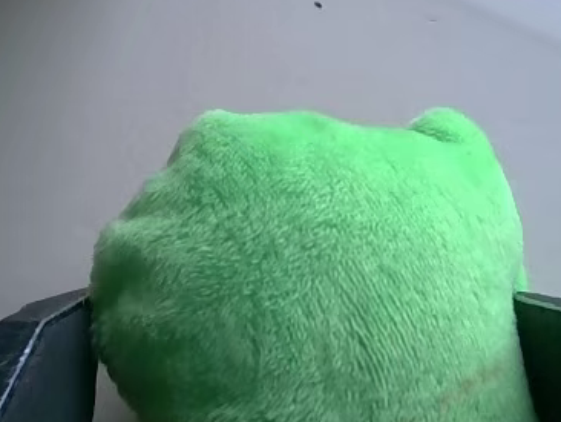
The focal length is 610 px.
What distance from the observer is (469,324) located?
0.271 feet

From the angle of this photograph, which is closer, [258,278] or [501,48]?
[258,278]

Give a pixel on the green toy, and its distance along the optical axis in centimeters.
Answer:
[311, 350], 7.5 centimeters

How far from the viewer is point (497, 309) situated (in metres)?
0.088

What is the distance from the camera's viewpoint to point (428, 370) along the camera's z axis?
7.7cm

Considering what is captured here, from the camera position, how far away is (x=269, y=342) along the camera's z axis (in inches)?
2.95

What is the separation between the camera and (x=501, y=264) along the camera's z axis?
0.304 ft

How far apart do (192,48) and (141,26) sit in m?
0.016

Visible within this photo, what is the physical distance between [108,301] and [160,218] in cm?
1.4

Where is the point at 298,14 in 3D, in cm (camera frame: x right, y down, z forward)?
(0.5, -5.5, 17.3)

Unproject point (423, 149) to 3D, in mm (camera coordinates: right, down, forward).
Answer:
(23, -10, 97)

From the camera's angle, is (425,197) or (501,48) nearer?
(425,197)

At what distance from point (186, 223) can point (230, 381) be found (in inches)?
0.89

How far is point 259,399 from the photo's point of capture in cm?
7.3

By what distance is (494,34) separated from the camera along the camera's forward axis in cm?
17.7

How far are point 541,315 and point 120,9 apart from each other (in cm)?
13.5

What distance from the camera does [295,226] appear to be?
8.1 cm
